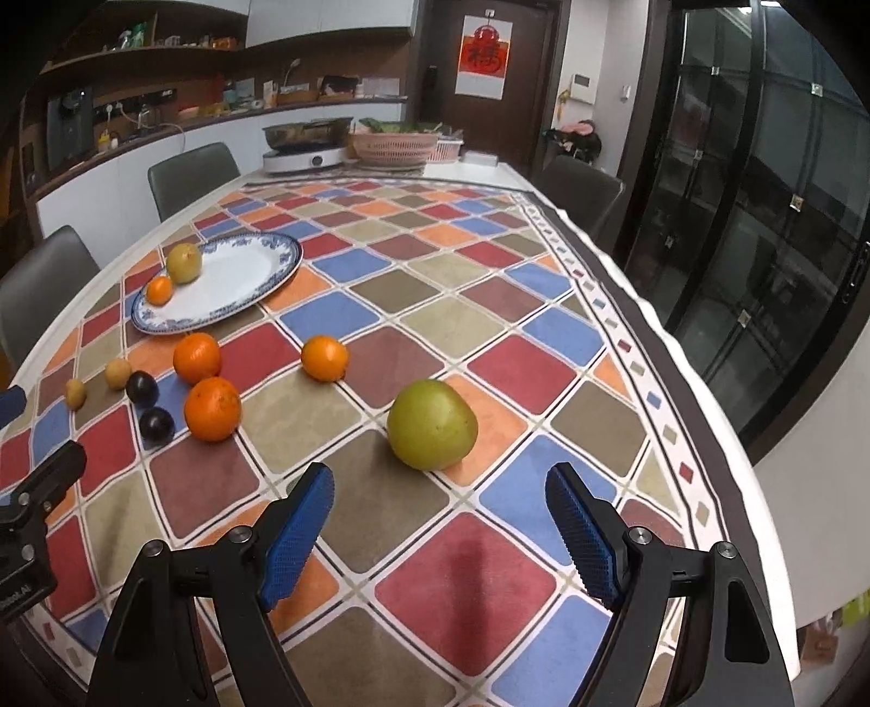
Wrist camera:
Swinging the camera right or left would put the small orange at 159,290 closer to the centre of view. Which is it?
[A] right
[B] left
B
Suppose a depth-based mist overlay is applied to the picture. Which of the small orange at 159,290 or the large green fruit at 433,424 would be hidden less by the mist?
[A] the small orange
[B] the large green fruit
B
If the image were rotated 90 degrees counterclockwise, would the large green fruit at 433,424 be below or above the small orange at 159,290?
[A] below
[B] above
B
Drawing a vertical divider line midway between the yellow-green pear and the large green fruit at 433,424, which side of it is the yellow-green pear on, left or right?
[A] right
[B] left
B
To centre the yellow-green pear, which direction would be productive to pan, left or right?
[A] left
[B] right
A
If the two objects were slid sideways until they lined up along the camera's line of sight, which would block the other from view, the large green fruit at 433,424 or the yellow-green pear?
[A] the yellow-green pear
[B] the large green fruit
B
